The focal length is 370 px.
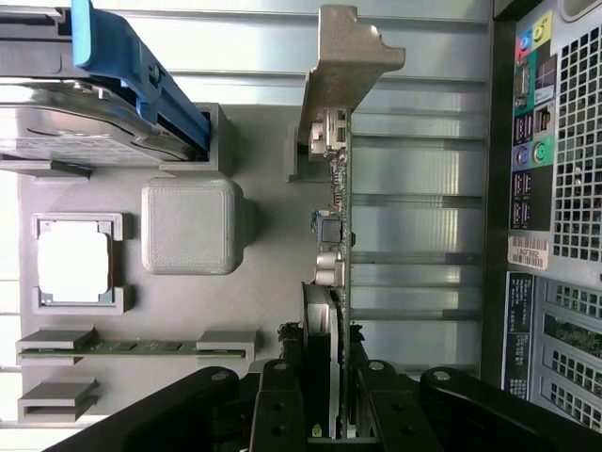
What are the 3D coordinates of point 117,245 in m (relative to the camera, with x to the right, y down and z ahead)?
(-0.119, 0.010, 0.240)

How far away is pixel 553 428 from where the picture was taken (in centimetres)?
7.8

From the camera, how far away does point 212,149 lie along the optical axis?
0.205 metres

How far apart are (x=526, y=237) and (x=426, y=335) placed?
92 millimetres

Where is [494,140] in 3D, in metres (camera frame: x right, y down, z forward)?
(0.125, -0.058, 0.236)

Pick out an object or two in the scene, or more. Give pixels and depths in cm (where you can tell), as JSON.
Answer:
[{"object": "hard drive", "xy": [56, 132], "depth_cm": 13.7}, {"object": "PC case", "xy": [554, 187], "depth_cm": 20.0}, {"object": "gpu", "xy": [339, 217]}, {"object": "tray", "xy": [253, 141], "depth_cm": 24.6}]

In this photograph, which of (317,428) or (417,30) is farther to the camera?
(417,30)

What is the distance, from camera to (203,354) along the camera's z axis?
225mm

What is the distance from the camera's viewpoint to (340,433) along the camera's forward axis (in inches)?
4.87

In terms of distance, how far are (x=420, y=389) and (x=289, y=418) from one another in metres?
0.042

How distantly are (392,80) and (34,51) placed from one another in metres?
0.211

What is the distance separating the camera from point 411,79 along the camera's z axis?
25.0cm

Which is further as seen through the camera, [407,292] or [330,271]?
[407,292]

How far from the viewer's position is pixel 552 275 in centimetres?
20.0

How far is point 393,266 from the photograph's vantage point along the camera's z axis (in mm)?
256

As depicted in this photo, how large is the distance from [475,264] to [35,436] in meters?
0.332

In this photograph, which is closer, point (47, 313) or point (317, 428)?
point (317, 428)

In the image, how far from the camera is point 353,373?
11.8 centimetres
